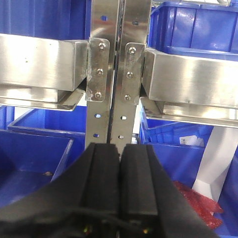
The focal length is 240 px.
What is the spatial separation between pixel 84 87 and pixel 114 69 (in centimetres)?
6.5

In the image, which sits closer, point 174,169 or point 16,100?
point 16,100

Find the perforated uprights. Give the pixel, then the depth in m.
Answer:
(111, 74), 0.441 m

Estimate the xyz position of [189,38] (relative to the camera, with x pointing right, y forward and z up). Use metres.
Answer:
(0.252, 0.870, 0.288)

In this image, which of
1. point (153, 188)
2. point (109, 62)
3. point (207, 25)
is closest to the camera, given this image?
point (153, 188)

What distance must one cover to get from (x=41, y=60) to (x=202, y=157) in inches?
31.44

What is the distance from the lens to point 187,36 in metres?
0.867

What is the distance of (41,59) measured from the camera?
328 millimetres

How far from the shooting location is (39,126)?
118.7 cm

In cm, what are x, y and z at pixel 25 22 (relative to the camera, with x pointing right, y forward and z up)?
(-19.8, 50.6, 20.4)

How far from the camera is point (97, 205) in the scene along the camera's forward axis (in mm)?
74

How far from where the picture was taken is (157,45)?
3.147 feet

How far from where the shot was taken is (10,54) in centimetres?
31.9

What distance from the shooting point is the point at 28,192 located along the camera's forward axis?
899 millimetres

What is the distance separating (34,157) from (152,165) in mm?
925

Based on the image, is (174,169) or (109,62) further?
(174,169)

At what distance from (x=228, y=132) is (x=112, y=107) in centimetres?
59.8

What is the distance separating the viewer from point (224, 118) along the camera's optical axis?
1.245 ft
